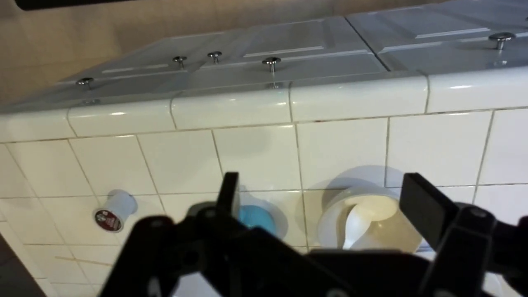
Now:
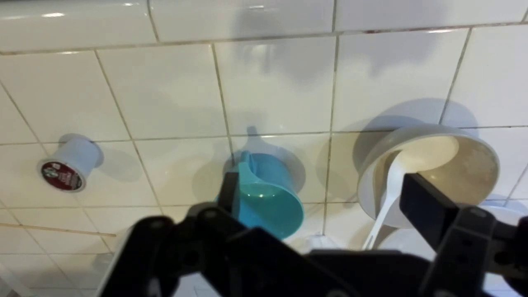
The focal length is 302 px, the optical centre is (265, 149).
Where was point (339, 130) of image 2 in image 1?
[308, 188]
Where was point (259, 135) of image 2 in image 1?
[248, 191]
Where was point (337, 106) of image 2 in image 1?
[303, 170]
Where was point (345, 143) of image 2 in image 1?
[314, 198]
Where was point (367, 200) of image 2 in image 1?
[328, 243]
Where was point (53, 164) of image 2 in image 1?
[103, 212]
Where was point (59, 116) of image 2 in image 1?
[109, 177]
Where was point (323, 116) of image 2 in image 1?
[294, 177]
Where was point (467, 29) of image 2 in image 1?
[386, 118]
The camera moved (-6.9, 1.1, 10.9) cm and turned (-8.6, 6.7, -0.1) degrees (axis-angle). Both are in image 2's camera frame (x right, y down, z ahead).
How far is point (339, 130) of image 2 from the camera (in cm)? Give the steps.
In image 1: (308, 188)
Lens distortion: small
With the camera's turn undone = (308, 188) rotated by (8.6, -6.7, 0.1) degrees = (272, 142)
Shift in x = 272 - 339 = -67 px
Pixels from centre = 272 - 265 = 7 px
Depth = (focal length * move right - pixels from centre * move ahead) / shift = (302 * (-6.9) - 7 * 10.9) / (-67) = (-2083.8 - 76.3) / (-67) = -2160.1 / (-67) = 32.2 cm
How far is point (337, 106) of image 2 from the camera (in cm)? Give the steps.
In image 1: (303, 170)
Lens distortion: small
With the camera's turn undone = (303, 170) rotated by (8.6, -6.7, 0.1) degrees = (267, 125)
Shift in x = 267 - 337 = -70 px
Pixels from centre = 267 - 265 = 2 px
Depth = (focal length * move right - pixels from centre * move ahead) / shift = (302 * (-6.9) - 2 * 10.9) / (-70) = (-2083.8 - 21.8) / (-70) = -2105.6 / (-70) = 30.1 cm
